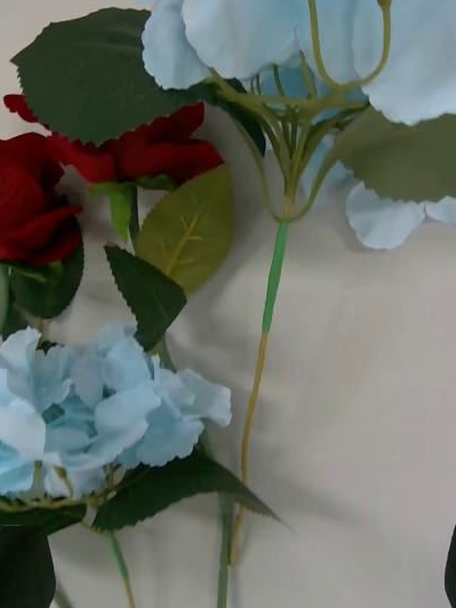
Estimate the camera's range to point (188, 462). Answer in a sentence.
Answer:
The camera is 22.4 cm from point (188, 462).
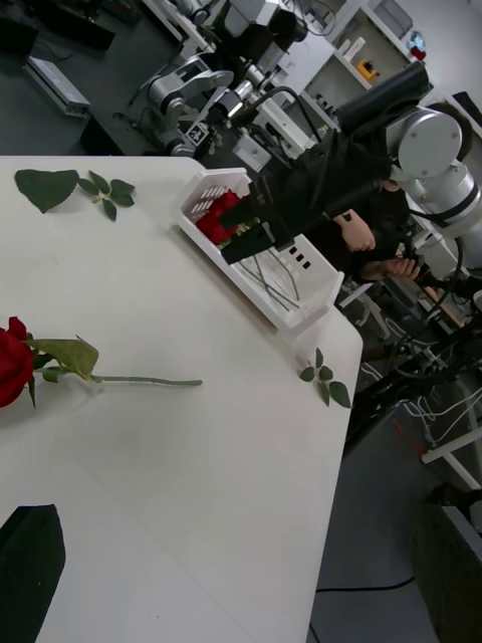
Estimate the camera's range to point (309, 208). Answer in a sentence.
Answer:
The camera is 45.0 cm from point (309, 208).
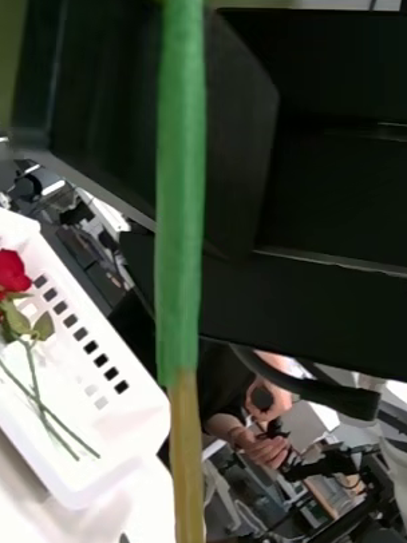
Estimate the camera's range to point (209, 502). Answer in a sentence.
Answer:
The camera is 316.1 cm from point (209, 502).
